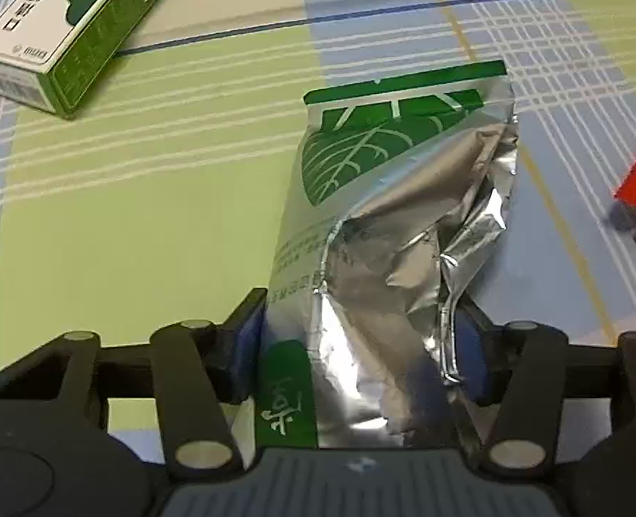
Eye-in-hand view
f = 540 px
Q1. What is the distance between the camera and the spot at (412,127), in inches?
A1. about 5.8 in

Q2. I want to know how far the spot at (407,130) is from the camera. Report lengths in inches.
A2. about 5.8 in

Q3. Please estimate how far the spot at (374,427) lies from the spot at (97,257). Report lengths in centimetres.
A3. about 12.6 cm

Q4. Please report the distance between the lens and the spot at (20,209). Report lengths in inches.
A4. about 7.8 in

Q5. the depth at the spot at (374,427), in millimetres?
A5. about 112 mm

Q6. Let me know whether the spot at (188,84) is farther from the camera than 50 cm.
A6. no

